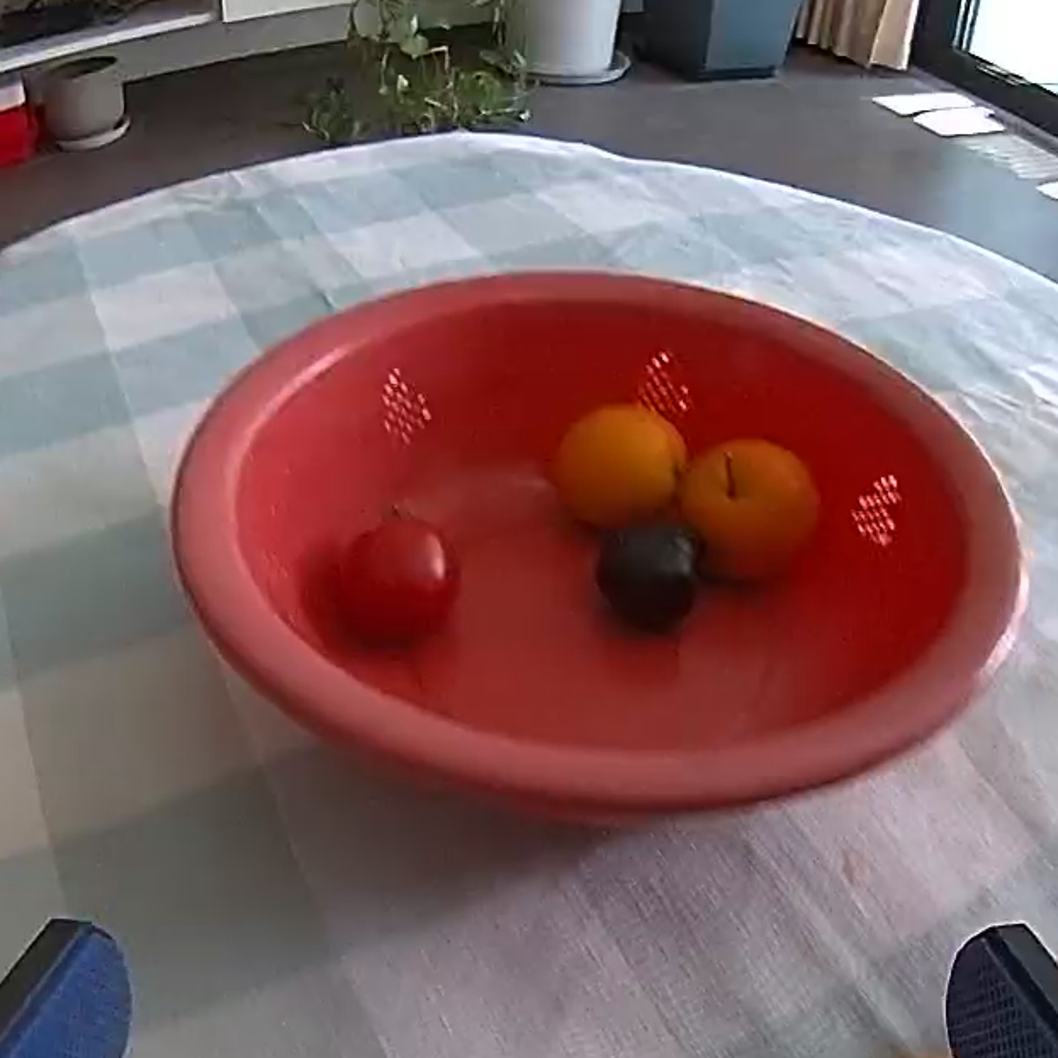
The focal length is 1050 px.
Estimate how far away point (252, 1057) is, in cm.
20.2
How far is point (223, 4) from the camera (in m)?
1.577
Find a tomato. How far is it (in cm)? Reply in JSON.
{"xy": [401, 576], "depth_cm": 26.5}
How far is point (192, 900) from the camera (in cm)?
22.5
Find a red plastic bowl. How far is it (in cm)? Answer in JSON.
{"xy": [440, 399], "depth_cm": 30.7}
